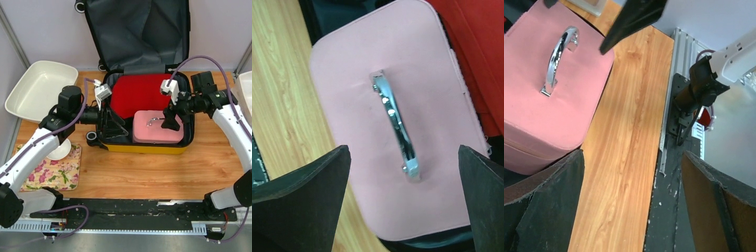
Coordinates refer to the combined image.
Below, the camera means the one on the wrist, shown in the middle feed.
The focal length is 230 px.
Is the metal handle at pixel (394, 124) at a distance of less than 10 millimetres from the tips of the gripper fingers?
No
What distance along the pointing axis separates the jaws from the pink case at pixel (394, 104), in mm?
34 millimetres
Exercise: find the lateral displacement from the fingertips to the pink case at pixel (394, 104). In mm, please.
Left 1 millimetre
